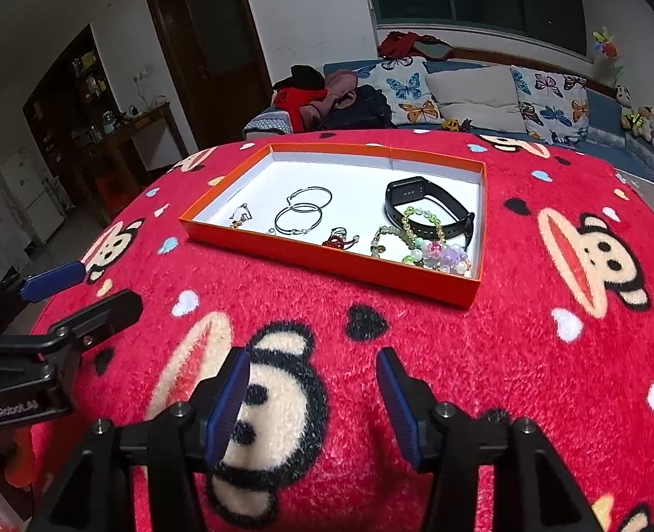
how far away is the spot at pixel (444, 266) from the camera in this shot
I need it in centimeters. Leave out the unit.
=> 20.8
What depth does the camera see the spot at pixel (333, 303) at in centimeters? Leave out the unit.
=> 21.4
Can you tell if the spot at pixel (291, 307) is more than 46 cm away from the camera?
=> nope
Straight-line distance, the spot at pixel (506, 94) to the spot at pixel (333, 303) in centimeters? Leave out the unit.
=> 180.7
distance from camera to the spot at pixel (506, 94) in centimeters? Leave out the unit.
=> 123.3
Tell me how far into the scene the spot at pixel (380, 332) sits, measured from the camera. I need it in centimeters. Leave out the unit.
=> 19.1
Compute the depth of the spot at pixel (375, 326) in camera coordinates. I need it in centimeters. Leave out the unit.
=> 19.5
